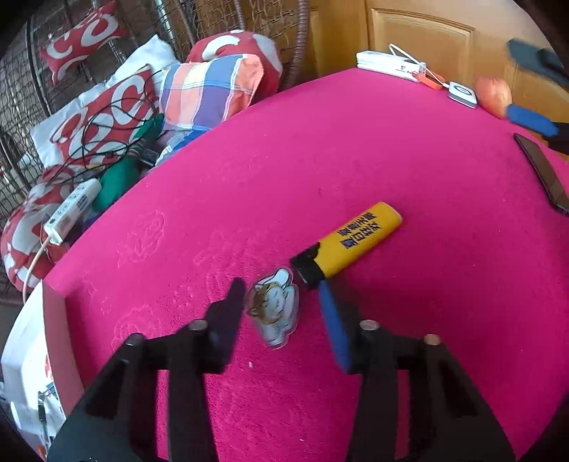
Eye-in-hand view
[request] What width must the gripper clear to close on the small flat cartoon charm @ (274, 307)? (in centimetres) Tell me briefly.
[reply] Best guess: 2.7 cm.
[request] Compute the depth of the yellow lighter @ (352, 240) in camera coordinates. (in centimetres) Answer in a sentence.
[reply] It's about 12.6 cm away.
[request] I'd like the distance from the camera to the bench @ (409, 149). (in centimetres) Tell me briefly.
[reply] Around 18.5 cm.
